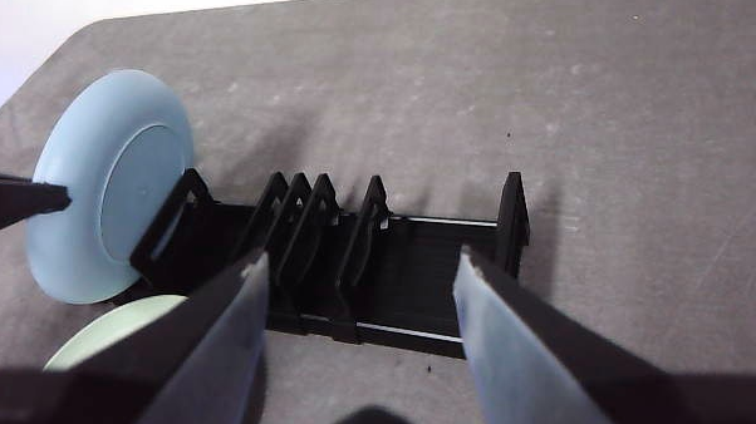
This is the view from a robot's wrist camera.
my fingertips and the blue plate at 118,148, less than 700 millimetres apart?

Yes

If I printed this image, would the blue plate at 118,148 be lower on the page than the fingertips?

No

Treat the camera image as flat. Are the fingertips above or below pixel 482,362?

Above

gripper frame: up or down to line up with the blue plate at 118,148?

Down

